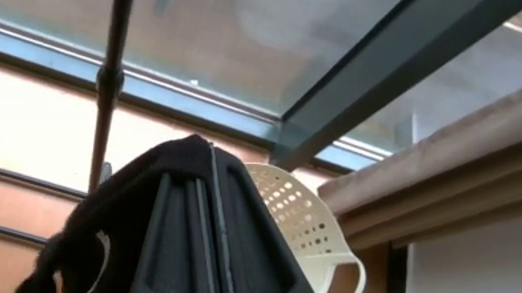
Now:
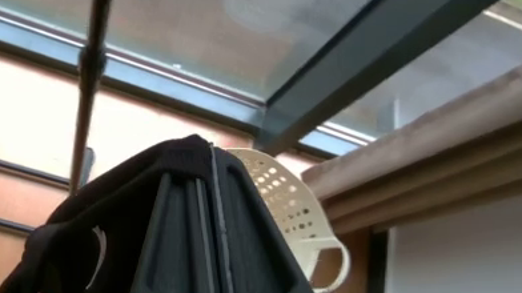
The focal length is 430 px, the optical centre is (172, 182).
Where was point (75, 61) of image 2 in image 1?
[94, 79]
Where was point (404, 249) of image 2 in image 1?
[423, 265]
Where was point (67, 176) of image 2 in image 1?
[85, 190]
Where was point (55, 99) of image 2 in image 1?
[74, 115]
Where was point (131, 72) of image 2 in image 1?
[148, 89]
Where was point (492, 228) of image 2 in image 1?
[515, 244]
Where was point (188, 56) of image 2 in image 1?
[205, 72]
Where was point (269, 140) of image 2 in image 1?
[285, 155]
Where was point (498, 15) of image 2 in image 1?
[521, 27]
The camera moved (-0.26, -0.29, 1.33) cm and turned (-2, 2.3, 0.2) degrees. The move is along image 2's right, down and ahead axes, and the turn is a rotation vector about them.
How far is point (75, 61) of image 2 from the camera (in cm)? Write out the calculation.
Same point in image 1: (94, 79)
Lens distortion: small
Corrected for the turn = (94, 79) rotated by (2, -2.3, -0.2) degrees = (75, 62)
Shift in y = 62 - 61 = 1 px, too small to triangulate
Estimated depth: about 132.5 cm
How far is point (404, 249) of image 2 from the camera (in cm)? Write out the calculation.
Same point in image 1: (423, 265)
Lens distortion: small
Corrected for the turn = (423, 265) rotated by (2, -2.3, -0.2) degrees = (399, 247)
Shift in x = 399 - 404 = -5 px, too small to triangulate
Estimated depth: about 129.4 cm
